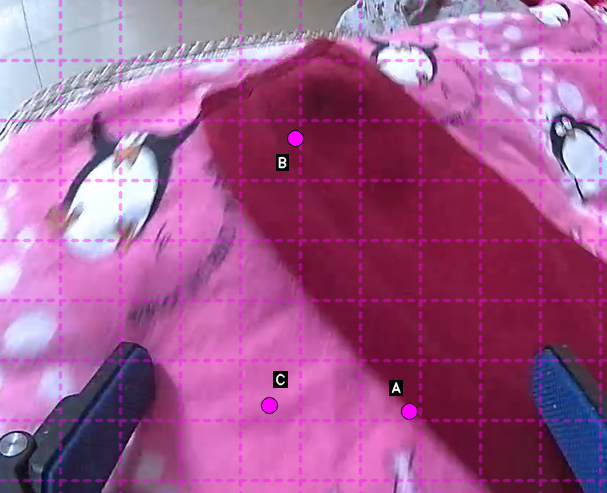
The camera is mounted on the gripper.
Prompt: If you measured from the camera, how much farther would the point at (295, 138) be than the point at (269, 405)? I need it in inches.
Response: 1.2

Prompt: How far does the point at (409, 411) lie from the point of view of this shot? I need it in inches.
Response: 4.5

